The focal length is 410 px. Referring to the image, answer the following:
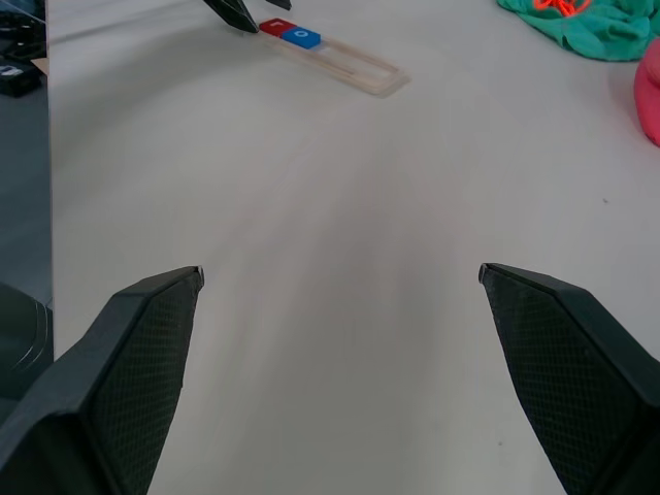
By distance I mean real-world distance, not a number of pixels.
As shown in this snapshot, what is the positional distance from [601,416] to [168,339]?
0.075m

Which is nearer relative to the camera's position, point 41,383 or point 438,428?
point 41,383

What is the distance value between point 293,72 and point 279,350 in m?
0.290

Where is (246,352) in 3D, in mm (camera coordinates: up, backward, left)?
(-48, -188, 36)

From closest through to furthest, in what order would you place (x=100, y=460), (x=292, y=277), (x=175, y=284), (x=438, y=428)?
(x=100, y=460) < (x=175, y=284) < (x=438, y=428) < (x=292, y=277)

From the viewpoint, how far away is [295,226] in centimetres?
24.7

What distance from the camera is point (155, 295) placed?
0.075m

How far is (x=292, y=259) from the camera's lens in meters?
0.230

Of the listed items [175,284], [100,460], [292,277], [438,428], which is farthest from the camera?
[292,277]

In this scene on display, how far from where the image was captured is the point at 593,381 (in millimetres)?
62

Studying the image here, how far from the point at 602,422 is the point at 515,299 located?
31 millimetres

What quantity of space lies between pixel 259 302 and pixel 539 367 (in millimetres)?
152

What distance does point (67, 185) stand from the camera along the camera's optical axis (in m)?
0.267

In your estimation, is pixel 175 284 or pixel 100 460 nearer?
pixel 100 460

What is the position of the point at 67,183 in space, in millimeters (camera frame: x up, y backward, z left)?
(43, -268, 171)

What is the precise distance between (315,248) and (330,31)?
333mm

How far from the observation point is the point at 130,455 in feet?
0.206

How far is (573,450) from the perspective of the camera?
0.067 meters

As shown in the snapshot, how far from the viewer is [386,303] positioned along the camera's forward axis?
0.209m

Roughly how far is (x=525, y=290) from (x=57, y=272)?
0.230 meters

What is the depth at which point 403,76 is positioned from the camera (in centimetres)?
39.0

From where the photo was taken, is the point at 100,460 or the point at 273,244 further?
the point at 273,244

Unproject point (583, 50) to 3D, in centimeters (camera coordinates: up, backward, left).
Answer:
(21.6, -43.8, -28.2)
